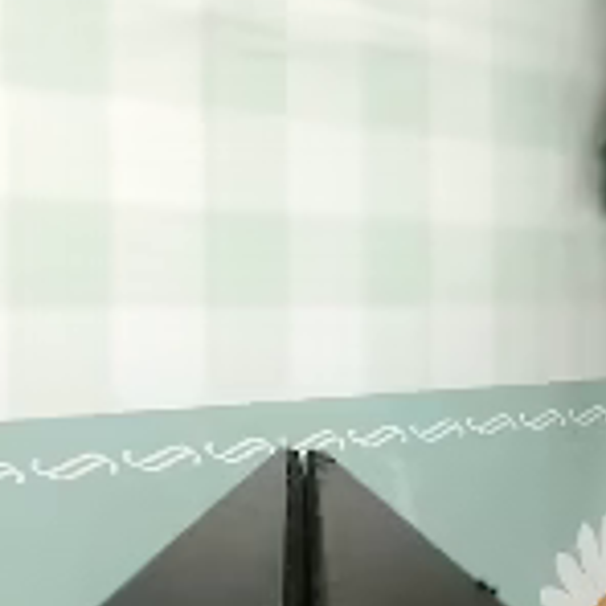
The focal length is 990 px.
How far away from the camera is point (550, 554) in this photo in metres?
0.49

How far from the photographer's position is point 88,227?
0.36 meters

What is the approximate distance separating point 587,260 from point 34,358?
0.29 metres

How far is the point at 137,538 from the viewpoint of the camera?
36.9cm

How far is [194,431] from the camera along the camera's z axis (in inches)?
15.14

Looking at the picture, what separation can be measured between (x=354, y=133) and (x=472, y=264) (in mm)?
89

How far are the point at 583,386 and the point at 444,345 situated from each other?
3.85 inches

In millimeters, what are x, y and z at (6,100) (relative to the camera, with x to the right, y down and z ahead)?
(-104, -71, 349)

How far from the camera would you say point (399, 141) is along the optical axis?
1.460 feet

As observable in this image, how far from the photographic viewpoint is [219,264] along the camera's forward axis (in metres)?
0.39

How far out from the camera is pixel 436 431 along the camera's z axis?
1.482 ft

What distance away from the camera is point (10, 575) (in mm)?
343

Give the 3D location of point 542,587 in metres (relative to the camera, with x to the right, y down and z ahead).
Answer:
(0.120, 0.142, 0.485)

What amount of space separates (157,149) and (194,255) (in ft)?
0.14

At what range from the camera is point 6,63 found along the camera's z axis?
349mm

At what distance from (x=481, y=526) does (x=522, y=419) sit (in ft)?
0.19

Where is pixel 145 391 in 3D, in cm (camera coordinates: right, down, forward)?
(-6.0, 3.3, 37.4)

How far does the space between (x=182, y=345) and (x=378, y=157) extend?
12.7cm
